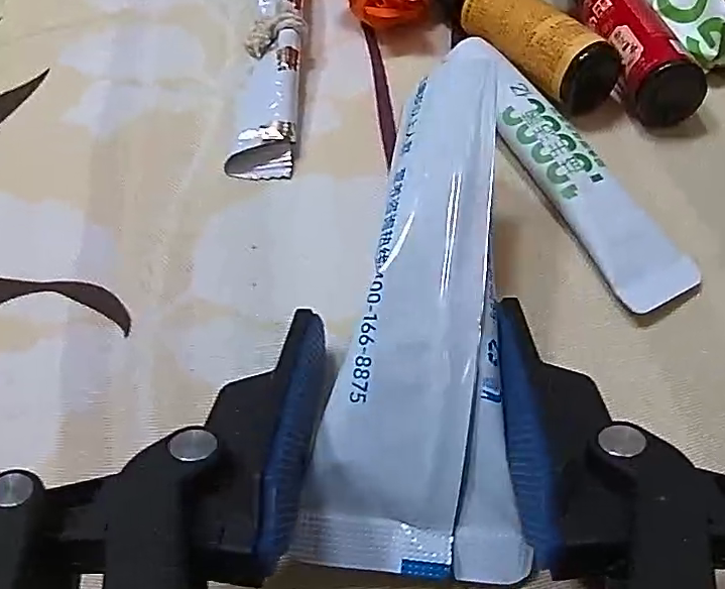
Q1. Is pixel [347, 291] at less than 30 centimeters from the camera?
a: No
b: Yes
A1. b: Yes

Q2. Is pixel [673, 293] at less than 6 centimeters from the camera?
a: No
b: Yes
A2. a: No

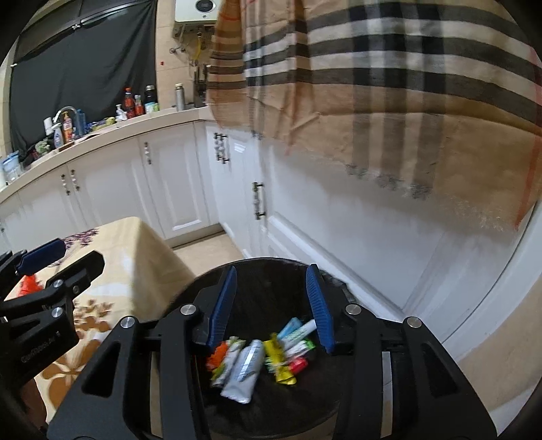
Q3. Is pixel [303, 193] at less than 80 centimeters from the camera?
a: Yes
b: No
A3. a: Yes

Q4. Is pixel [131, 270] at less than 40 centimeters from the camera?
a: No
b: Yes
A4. b: Yes

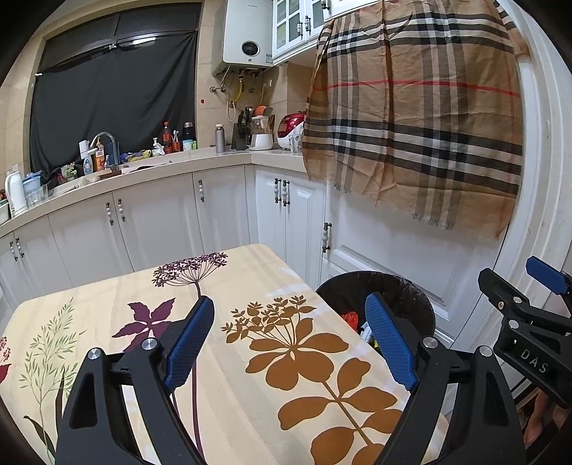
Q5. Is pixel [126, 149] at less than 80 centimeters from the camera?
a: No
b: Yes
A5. a: No

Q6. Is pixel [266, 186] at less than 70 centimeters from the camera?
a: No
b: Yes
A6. a: No

